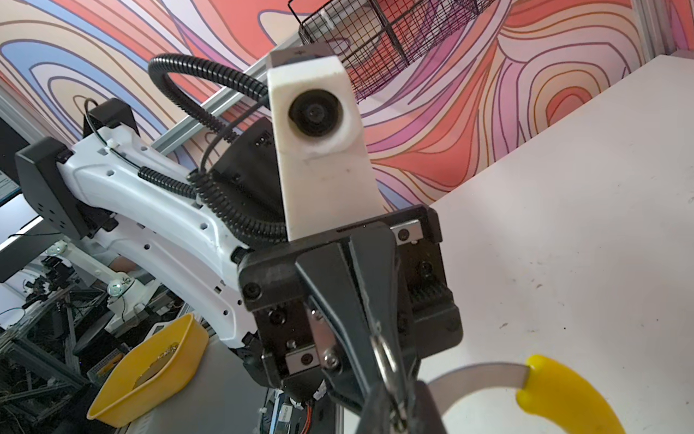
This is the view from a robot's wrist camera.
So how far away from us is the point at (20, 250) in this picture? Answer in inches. 35.8
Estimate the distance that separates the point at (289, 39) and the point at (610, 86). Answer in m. 0.625
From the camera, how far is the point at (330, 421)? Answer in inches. 19.3
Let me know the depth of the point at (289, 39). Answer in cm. 61.8
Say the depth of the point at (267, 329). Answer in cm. 19.2
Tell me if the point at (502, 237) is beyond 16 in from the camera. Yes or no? yes
